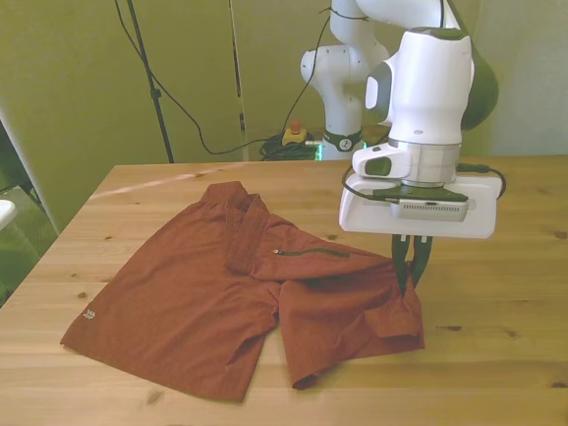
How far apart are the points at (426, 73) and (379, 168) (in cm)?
11.9
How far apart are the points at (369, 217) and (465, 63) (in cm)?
21.2
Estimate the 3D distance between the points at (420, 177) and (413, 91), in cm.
9.9
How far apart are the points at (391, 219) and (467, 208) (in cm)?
9.4
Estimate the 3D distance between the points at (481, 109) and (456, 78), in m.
0.124
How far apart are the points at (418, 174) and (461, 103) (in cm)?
9.2
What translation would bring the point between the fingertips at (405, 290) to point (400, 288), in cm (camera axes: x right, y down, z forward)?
-1.1, -0.6, -1.2
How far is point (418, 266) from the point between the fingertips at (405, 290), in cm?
4.8
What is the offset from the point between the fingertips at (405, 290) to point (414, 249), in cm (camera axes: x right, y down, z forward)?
0.3, -6.3, -2.8
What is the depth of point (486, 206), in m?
0.482
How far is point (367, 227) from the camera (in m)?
0.507
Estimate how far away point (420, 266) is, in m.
0.522
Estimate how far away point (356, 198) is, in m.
0.494
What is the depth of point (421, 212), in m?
0.493
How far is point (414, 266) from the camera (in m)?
0.523
